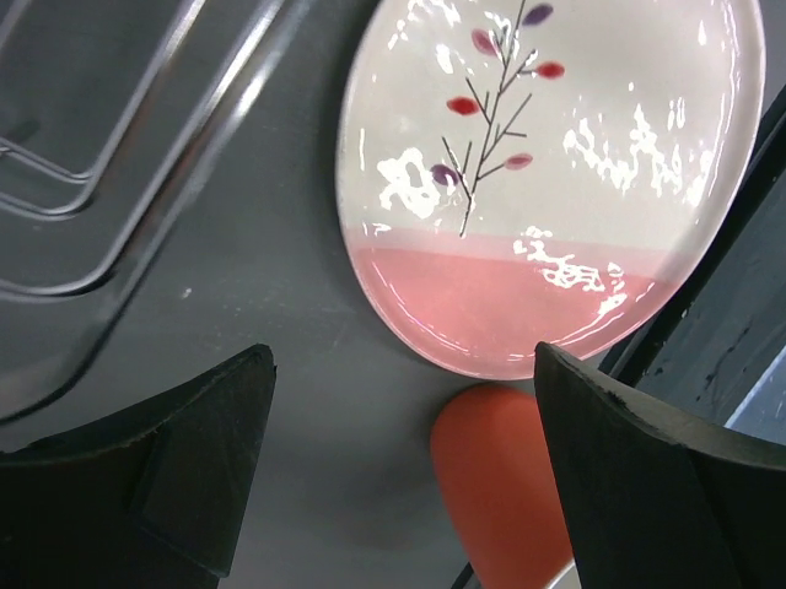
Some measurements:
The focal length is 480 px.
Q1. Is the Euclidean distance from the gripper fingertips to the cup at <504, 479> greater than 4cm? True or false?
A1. true

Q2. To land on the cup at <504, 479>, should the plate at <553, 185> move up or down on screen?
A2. down

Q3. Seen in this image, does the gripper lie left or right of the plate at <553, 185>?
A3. left

